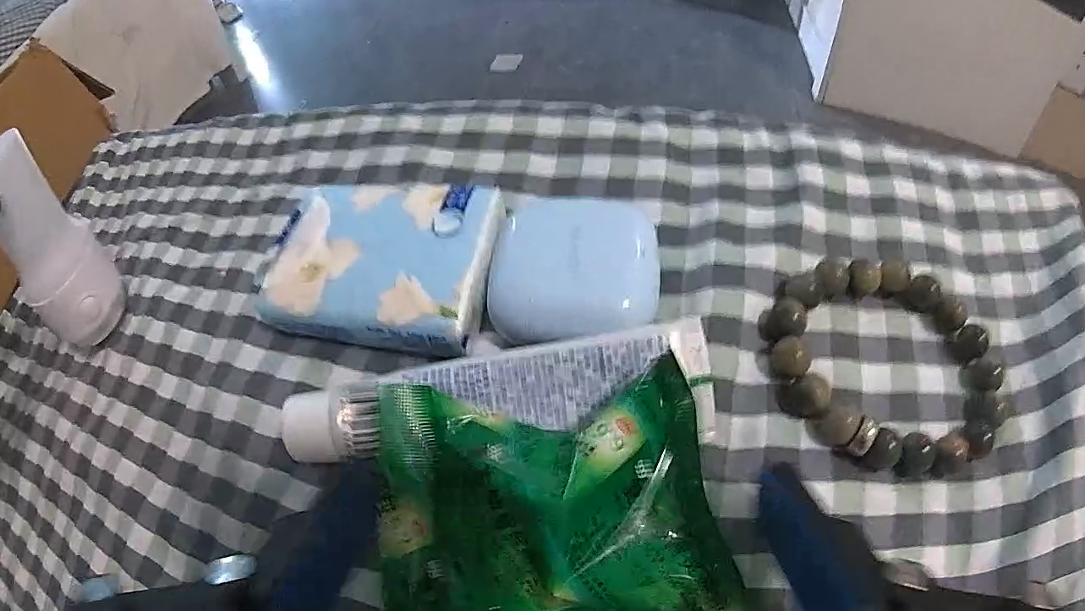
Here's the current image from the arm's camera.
- Which horizontal direction in the frame leads the pale blue case located at (577, 266) to the blue floral tissue pack?
- Left
- With the gripper camera view in mind, would the pale blue case located at (577, 266) be wider than 2 centimetres? Answer yes or no.
- Yes
- The green snack bag located at (520, 536) stays where it is. Does the pale blue case located at (577, 266) need to move up or down in the image to get there?
- Down
- Within the camera frame, is the blue floral tissue pack situated up or down from the green snack bag located at (520, 536)?
- Up
